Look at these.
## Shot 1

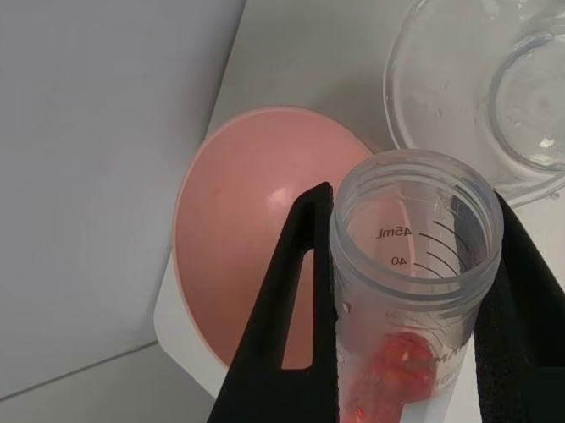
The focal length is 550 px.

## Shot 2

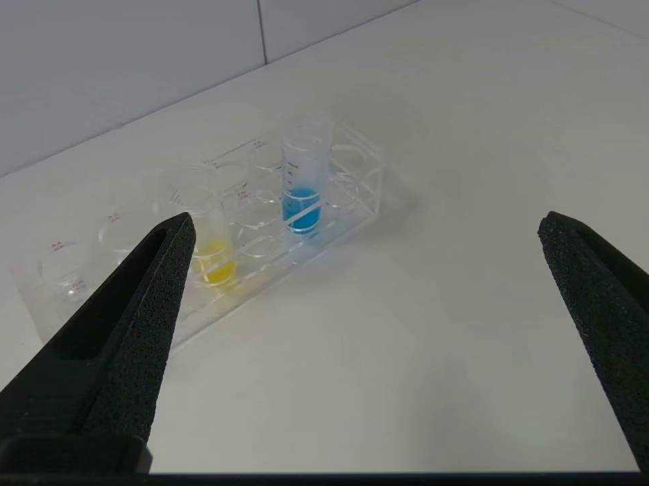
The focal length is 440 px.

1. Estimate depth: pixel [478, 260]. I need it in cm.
34.8
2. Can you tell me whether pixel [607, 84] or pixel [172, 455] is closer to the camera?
pixel [172, 455]
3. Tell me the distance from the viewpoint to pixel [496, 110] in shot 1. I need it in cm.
26.8
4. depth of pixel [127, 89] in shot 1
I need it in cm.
33.1
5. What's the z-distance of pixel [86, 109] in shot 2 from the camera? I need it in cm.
41.8
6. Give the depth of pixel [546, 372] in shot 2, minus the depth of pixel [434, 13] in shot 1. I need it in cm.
10.4
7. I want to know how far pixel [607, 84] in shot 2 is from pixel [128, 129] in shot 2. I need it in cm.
53.4
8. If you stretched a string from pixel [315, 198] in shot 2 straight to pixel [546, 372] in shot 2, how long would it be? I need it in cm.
19.8
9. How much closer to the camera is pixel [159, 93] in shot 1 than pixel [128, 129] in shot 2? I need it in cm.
9.8
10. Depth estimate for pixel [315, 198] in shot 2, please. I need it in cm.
30.7
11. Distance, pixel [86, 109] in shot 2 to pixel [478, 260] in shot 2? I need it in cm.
38.5
